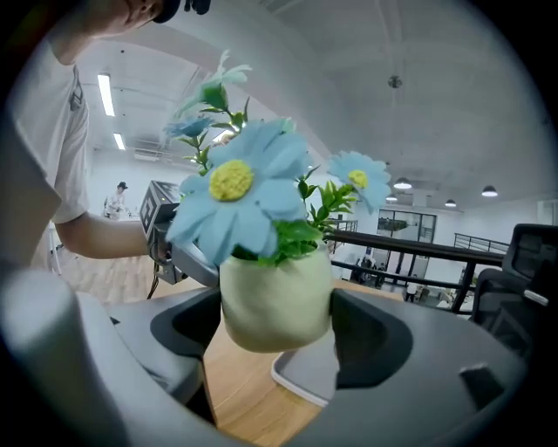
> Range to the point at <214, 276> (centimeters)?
11.7 cm
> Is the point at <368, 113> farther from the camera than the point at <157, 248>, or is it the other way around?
the point at <368, 113>
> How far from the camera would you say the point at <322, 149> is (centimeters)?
176.8 cm
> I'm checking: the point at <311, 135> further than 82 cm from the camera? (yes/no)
yes
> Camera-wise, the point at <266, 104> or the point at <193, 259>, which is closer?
the point at <193, 259>
